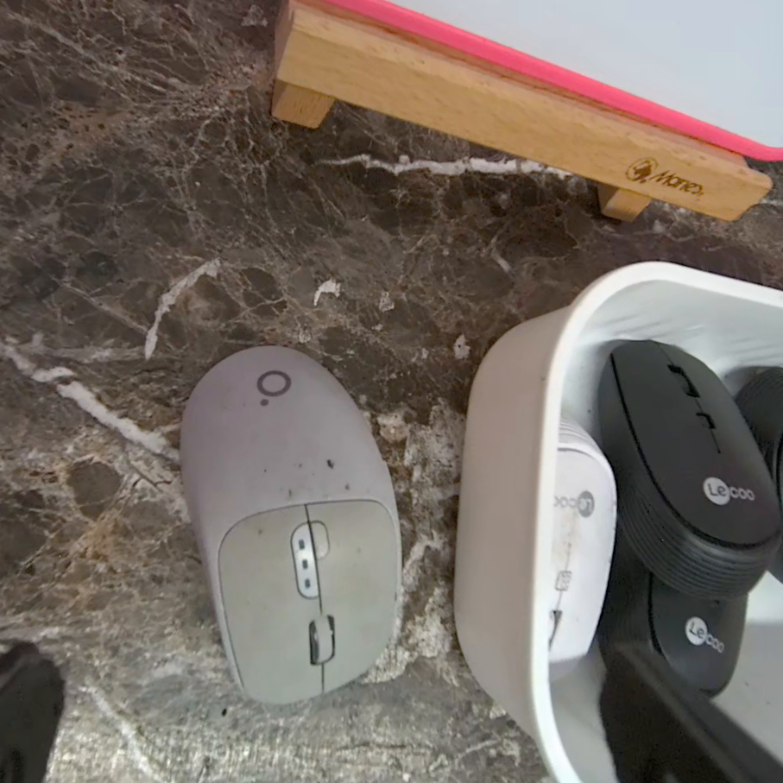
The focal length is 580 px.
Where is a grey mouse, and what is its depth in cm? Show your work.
Pixel: (288, 490)
Opposite edges: (199, 544), (393, 492)
Apparent size = sqrt((393 - 199)**2 + (544 - 492)**2) = 201 px
Actual size ~ 6.0 cm
Depth = focal length * actual size / apparent size = 580 * 6.0 / 201 = 17.3 cm
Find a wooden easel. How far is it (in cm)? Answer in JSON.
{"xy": [340, 59], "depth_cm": 16.7}
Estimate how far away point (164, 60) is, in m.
0.209
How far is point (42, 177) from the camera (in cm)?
19.1
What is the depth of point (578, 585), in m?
0.209
